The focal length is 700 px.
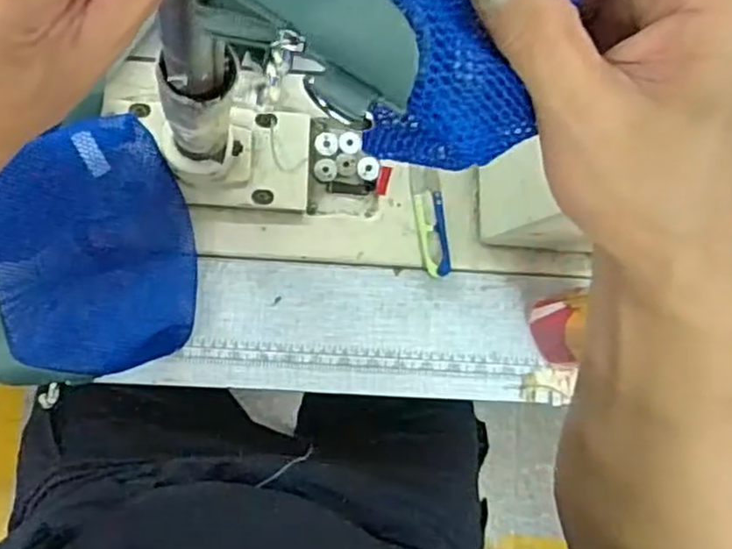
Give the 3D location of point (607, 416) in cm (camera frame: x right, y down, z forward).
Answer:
(9.9, 5.9, 31.7)

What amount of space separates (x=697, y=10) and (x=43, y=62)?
0.187m

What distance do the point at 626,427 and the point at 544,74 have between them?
16.6cm

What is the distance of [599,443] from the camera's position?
0.328m

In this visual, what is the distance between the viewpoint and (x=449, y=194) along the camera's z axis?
0.668 meters

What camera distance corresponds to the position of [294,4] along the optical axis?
20.6cm

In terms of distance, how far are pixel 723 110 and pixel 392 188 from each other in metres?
0.457

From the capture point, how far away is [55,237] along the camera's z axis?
0.545 meters

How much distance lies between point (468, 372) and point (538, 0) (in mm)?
490

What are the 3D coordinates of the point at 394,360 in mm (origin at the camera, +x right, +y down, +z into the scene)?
(23, 77, 651)

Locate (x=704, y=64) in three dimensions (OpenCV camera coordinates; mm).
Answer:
(92, -59, 205)

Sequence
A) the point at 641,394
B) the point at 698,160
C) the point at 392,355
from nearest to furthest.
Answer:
the point at 698,160 < the point at 641,394 < the point at 392,355

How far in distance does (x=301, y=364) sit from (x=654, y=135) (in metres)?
0.461

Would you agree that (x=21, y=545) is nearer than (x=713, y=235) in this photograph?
No

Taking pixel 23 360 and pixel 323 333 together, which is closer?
pixel 23 360

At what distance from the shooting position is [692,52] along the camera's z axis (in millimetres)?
205

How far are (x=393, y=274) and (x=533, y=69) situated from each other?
45.0 centimetres

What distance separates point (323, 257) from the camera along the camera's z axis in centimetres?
64.7

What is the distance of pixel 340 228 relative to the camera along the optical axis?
65.0 cm

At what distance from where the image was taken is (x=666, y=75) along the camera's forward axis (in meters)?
0.210

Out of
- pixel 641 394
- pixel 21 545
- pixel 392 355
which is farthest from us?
pixel 392 355

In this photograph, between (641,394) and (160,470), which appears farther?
(160,470)

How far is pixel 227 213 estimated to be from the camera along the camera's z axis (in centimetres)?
61.9
